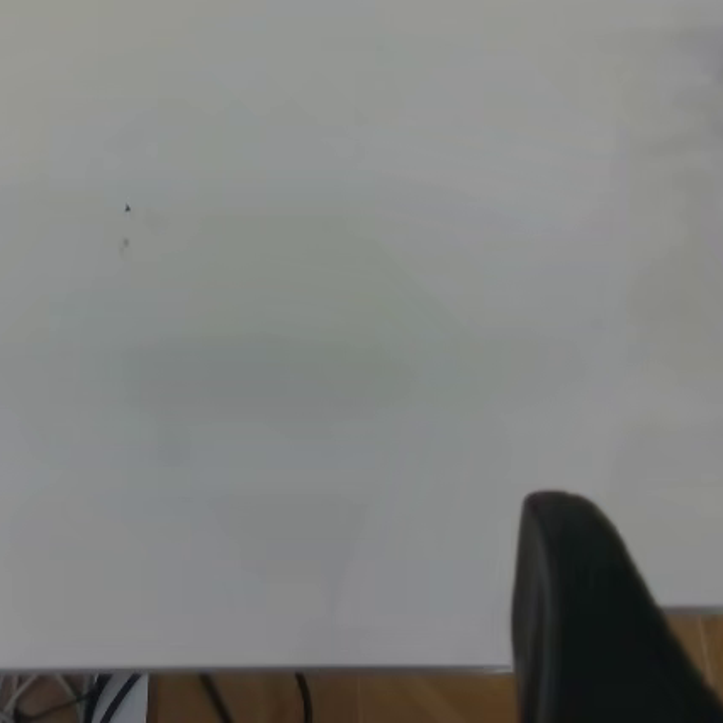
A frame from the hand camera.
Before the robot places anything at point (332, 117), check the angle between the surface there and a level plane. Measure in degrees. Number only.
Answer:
0
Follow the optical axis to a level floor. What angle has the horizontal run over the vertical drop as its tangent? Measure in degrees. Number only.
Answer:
25
